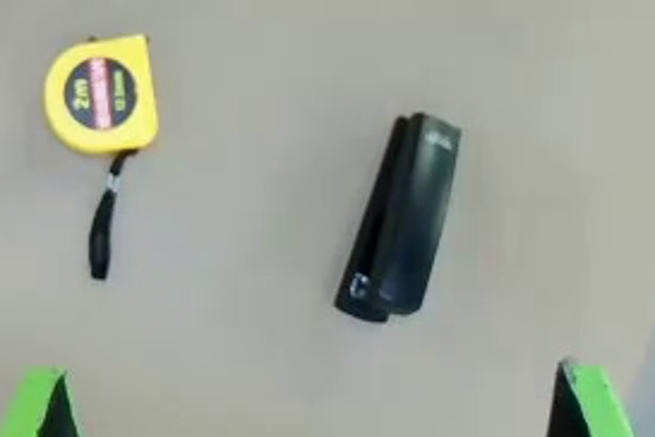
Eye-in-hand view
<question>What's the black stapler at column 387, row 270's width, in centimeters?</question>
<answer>4.1 centimeters</answer>
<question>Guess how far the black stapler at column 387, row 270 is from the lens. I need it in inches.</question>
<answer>17.6 inches</answer>
